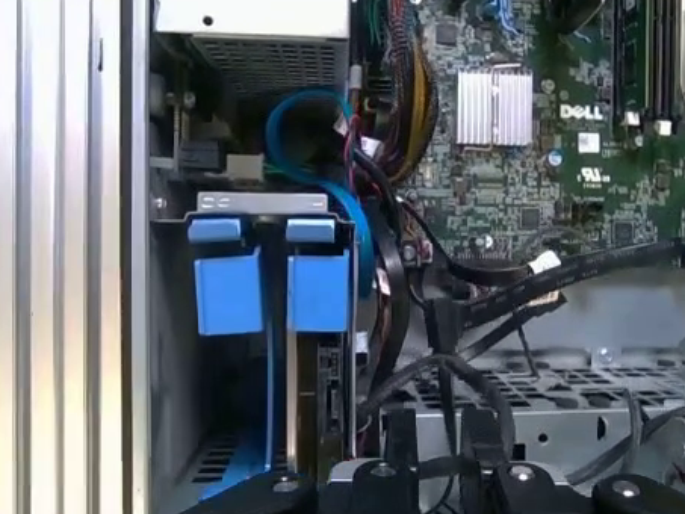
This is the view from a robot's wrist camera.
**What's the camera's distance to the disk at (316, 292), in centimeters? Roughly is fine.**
Maybe 21 centimeters.

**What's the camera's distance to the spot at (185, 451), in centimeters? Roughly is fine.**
Somewhere near 26 centimeters.

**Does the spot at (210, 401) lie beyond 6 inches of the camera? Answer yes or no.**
yes

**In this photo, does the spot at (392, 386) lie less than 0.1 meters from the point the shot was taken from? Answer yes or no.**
no

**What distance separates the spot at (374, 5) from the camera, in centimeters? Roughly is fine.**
Close to 29 centimeters.

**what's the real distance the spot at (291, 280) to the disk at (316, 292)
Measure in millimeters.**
Straight line: 10 millimeters.

